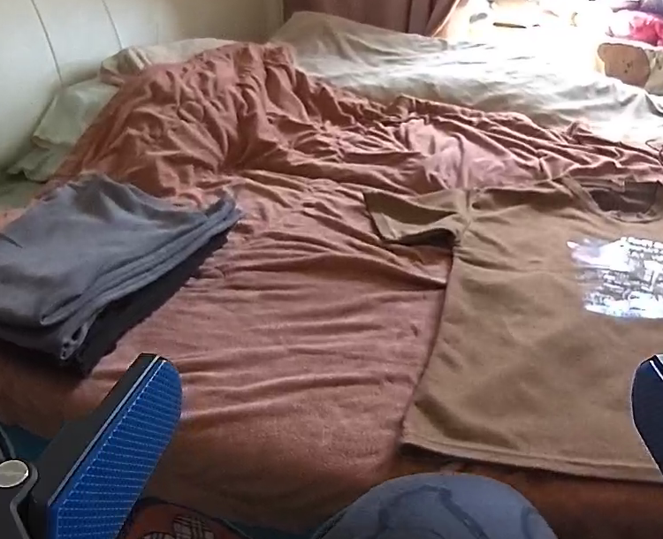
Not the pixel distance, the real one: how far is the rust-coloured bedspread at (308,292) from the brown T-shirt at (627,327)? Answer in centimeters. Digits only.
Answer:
34.7
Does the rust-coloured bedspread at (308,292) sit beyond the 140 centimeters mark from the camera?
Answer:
No.
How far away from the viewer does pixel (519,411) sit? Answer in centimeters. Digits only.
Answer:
41.4
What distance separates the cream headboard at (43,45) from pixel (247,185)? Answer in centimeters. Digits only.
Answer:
51.4
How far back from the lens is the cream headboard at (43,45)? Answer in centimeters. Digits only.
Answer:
88.7
